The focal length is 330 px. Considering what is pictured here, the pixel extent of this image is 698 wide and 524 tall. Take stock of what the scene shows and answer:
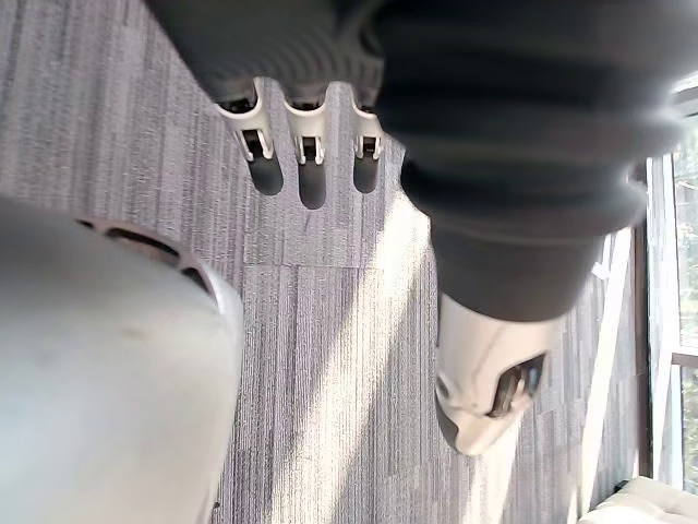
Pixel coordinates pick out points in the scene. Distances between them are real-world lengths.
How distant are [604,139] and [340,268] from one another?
612 millimetres

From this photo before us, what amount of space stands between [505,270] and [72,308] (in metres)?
0.16

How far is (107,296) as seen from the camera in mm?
148

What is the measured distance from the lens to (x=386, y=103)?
6.4 centimetres

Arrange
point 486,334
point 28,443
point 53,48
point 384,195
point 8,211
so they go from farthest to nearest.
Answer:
1. point 384,195
2. point 53,48
3. point 8,211
4. point 28,443
5. point 486,334

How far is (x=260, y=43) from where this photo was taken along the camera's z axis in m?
0.08

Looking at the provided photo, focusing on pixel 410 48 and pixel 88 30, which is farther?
pixel 88 30

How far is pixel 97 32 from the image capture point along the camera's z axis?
0.44 meters

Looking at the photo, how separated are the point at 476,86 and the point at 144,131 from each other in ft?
1.81

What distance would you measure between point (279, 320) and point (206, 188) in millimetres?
247

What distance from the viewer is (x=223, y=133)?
1.747 feet

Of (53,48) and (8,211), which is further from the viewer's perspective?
(53,48)

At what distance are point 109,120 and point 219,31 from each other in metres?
0.50

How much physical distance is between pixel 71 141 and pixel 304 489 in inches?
25.78

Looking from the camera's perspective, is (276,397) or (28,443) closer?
(28,443)

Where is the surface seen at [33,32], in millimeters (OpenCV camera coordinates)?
(-406, -298, 400)

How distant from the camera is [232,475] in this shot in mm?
529

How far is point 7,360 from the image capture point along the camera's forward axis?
0.374ft

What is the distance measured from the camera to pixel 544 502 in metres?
1.11

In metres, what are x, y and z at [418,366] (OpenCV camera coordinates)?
(0.145, 0.228, 0.784)

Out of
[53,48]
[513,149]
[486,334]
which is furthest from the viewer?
[53,48]

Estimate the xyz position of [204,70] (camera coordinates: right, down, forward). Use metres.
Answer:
(-0.045, -0.059, 0.097)

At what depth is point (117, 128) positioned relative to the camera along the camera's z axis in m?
0.45
